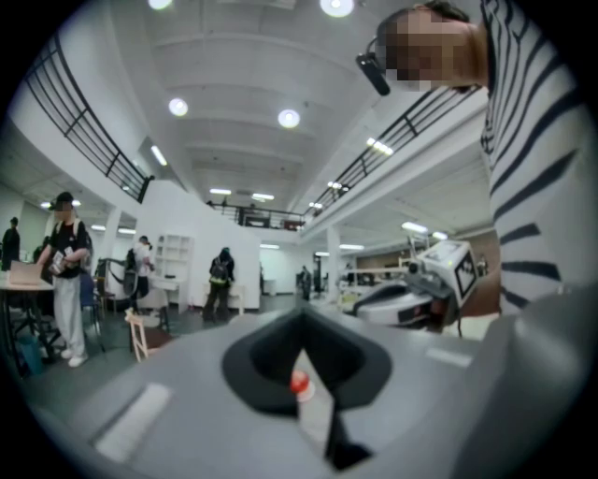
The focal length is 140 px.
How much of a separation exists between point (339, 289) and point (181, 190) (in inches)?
204.37

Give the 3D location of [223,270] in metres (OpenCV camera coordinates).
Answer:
(-1.654, 0.663, 2.792)

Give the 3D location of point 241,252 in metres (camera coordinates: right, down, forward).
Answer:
(-1.634, 0.331, 3.741)

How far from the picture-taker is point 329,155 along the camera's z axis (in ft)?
14.09

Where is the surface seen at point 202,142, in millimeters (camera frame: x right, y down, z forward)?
(-3985, -3982, 4353)

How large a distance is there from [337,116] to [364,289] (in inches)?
195.17

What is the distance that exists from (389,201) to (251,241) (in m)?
3.51

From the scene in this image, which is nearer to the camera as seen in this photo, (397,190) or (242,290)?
(397,190)

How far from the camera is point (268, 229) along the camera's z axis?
546.8 centimetres

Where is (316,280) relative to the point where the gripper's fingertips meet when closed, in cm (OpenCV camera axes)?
(75.2, 183.3, 635.2)

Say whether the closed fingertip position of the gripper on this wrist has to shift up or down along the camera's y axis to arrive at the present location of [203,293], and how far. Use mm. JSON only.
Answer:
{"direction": "down", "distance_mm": 1341}

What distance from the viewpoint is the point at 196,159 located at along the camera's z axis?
512.9 cm

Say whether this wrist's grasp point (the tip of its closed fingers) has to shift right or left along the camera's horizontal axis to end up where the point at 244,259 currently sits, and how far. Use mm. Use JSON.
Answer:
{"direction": "left", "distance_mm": 1558}

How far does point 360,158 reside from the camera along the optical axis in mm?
2763

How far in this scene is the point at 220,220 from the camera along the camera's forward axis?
143.68 inches

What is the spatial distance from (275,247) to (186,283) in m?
3.72

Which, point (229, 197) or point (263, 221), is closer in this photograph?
point (263, 221)

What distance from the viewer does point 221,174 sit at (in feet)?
20.95

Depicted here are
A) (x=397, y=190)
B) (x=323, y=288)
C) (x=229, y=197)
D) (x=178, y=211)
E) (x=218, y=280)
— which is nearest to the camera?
(x=397, y=190)

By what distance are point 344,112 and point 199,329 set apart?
6270 millimetres

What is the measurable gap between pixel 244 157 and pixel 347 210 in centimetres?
529.4

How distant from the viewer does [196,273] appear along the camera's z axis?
3.15m

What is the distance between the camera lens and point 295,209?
8.19 meters

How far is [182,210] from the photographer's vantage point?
127.29 inches

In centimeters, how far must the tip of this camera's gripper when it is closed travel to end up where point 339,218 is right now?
337.5

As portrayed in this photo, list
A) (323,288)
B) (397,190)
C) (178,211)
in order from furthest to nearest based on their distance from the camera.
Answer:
(323,288)
(178,211)
(397,190)

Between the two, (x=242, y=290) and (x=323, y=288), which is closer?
(x=242, y=290)
